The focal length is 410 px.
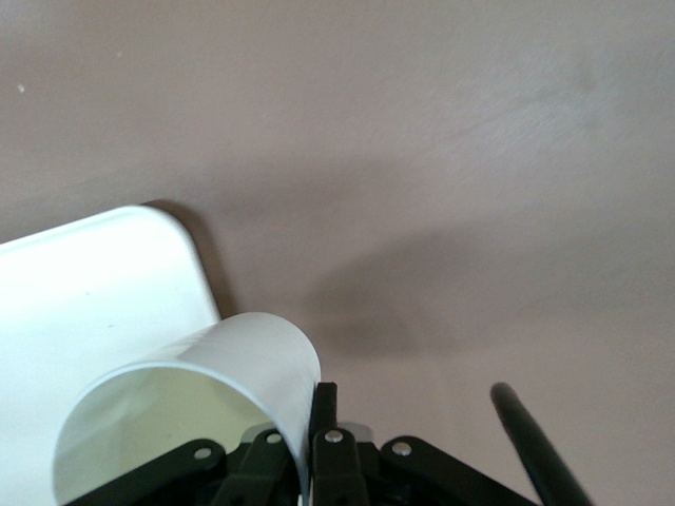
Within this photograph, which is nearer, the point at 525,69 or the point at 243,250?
the point at 525,69

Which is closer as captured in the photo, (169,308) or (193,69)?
(193,69)

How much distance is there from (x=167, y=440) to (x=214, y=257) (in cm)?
11.4

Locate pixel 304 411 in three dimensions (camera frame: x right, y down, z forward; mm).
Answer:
(-12, 52, 134)

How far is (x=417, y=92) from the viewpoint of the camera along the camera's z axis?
0.705 feet

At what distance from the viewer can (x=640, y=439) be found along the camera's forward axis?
0.799 feet

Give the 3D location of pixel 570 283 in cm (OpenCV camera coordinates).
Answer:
(12.9, 1.6, 22.8)

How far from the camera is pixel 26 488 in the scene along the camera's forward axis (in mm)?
293

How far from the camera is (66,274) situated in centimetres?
25.4

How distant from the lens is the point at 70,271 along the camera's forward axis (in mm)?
253

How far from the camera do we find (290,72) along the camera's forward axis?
0.717ft

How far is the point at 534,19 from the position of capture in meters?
0.20

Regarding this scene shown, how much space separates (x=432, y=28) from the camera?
0.21m

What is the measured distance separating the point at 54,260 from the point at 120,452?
17.0 cm

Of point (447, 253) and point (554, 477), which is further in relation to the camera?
point (447, 253)

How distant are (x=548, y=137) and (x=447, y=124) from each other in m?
0.05

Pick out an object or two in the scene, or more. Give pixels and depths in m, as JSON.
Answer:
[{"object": "tray", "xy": [96, 296], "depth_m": 0.255}]

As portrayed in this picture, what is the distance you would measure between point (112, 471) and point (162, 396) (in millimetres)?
32
